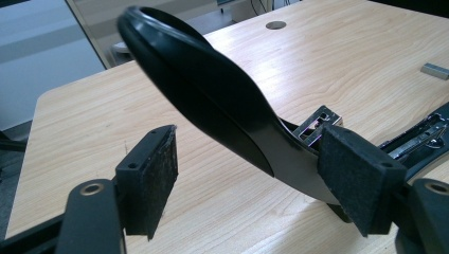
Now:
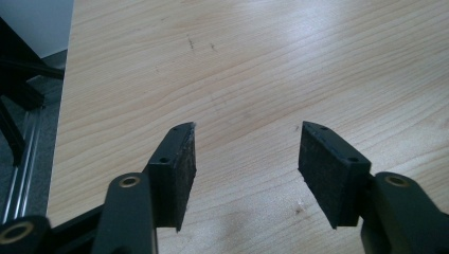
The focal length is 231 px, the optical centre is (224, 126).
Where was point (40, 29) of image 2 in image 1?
[5, 104]
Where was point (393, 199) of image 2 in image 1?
on the gripper
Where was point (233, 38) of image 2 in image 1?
hidden
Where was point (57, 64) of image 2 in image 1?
[20, 135]
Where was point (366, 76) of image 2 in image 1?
[242, 176]
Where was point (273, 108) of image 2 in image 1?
[177, 206]
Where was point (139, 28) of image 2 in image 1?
[88, 134]
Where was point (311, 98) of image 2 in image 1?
[204, 197]
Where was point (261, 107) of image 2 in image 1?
[168, 206]
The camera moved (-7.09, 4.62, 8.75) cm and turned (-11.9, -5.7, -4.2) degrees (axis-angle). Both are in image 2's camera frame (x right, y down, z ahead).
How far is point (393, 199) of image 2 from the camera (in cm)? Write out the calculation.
Same point in image 1: it moves with the camera, so can't triangulate
Depth by eye: about 5.9 cm
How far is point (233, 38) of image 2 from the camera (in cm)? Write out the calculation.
Same point in image 1: hidden, so can't triangulate
Depth by eye: about 24.8 cm
